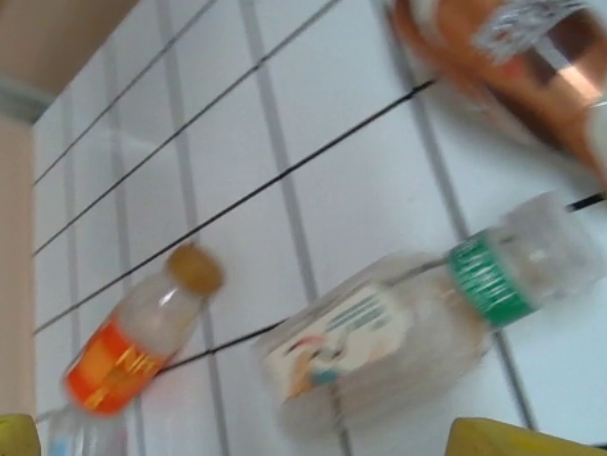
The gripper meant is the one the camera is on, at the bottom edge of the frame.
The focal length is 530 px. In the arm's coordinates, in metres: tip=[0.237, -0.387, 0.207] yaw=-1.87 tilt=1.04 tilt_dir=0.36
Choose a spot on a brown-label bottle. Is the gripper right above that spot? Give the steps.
Brown-label bottle: at (530, 51)
Spot straight below the gripper: (567, 422)
Gap right in the image ≈ 0.025 m (measured in the arm's xy plane; from this camera angle, the point appears left of the landing spot)
Gap up in the image ≈ 0.142 m
Image right, in the arm's axes = (cos(yaw), sin(yaw)) = (cos(-1.87), sin(-1.87)) = (-0.295, -0.956)
Image up, in the arm's axes = (-sin(yaw), cos(yaw)) = (0.956, -0.295)
Move = gap right * image right + gap up * image up = 0.025 * (-0.295, -0.956) + 0.142 * (0.956, -0.295) = (0.128, -0.066) m
Target = tip + move = (0.237, -0.387) + (0.128, -0.066) = (0.365, -0.453) m
Length of the move = sqrt(0.128^2 + (-0.066)^2) = 0.144 m
Lined up (within 0.02 m)? 0.144 >= 0.02, so no
